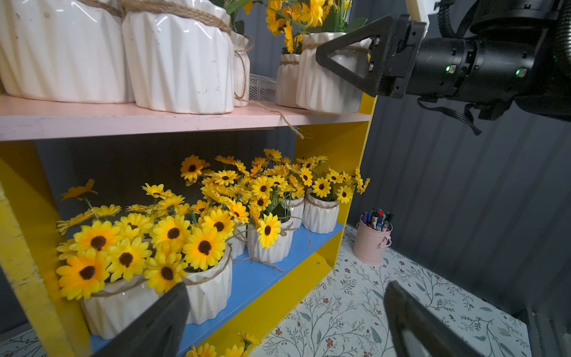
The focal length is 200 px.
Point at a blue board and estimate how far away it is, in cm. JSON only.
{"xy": [256, 277], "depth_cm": 35.4}
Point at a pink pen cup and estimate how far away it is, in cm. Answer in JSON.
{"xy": [371, 239], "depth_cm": 59.4}
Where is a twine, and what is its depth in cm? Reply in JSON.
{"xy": [195, 14], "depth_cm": 15.1}
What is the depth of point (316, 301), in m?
0.487
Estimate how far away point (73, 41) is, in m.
0.145
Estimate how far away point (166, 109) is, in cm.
16.5
